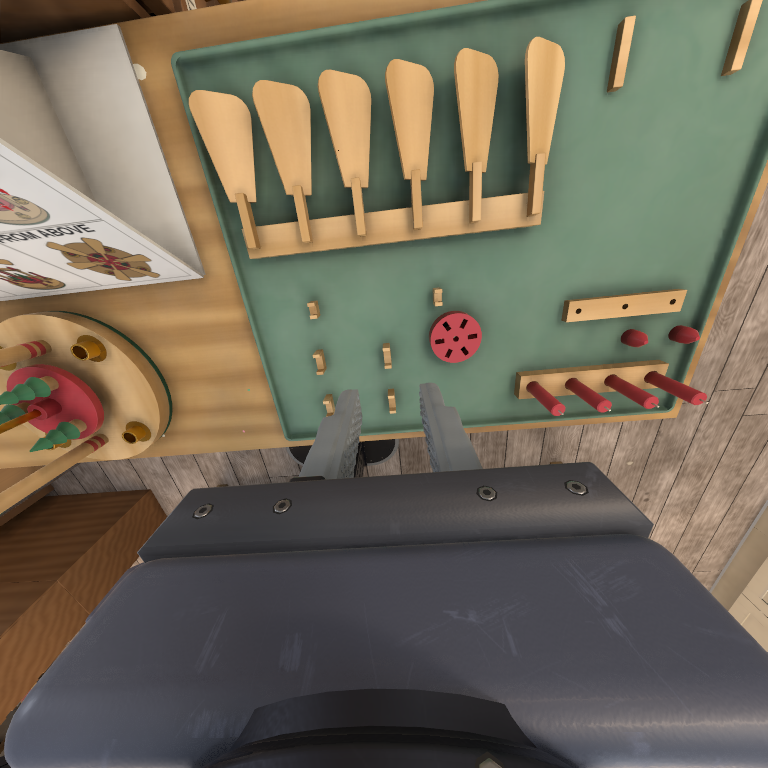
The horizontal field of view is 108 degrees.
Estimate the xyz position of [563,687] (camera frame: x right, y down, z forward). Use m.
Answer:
(0.023, 0.040, 0.036)

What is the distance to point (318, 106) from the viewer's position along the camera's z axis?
24.0 cm

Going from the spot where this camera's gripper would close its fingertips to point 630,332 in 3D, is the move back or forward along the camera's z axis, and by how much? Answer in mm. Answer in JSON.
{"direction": "forward", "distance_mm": 146}

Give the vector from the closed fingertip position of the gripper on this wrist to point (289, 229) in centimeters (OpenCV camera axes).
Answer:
(-9.4, -15.7, 10.1)

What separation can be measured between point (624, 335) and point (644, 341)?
2.1 centimetres

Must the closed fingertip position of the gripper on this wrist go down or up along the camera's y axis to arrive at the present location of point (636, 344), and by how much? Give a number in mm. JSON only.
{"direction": "up", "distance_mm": 53}

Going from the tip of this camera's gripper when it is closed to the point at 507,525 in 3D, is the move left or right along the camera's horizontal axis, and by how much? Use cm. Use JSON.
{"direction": "right", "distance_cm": 2.2}

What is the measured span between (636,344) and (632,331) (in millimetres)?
16

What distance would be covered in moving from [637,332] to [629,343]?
13 mm

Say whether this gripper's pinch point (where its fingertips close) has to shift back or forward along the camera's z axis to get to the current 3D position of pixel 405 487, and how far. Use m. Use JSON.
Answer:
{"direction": "back", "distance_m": 0.093}

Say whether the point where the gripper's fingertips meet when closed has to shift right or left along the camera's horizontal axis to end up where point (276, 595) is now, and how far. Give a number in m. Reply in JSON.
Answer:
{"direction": "left", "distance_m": 0.023}

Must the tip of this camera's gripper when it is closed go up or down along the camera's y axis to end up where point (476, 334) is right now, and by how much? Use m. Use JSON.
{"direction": "up", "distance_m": 0.065}

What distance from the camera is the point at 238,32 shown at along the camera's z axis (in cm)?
22.7

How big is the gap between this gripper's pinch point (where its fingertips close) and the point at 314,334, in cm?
19.4

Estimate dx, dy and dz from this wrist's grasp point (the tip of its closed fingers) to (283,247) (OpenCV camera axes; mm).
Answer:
(-102, -143, 107)

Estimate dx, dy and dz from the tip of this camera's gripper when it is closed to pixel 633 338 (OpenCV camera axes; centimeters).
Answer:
(27.0, -6.0, 14.0)

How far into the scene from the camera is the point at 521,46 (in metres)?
0.223

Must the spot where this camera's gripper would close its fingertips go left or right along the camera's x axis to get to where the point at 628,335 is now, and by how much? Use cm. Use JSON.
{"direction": "right", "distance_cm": 26.9}

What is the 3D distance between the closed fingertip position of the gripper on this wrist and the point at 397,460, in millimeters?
1387

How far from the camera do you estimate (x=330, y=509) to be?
67 millimetres
